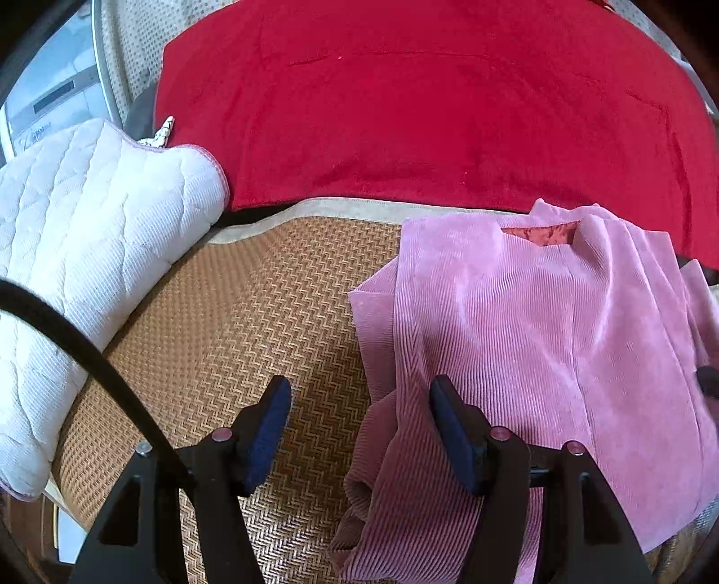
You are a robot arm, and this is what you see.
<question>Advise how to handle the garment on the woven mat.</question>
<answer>Grip a fold of the fabric gently and lift it slowly so it doesn't drag the mat along.</answer>
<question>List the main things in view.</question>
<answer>A ribbed garment, a woven mat, a red cloth, a white quilted item and black gripper fingers are in view.</answer>
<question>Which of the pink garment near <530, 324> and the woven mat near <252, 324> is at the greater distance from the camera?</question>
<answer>the woven mat</answer>
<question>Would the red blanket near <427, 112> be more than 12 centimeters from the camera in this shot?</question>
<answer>yep</answer>
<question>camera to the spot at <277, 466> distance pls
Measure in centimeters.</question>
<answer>14.4 centimeters</answer>
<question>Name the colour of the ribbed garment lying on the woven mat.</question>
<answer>Pink</answer>
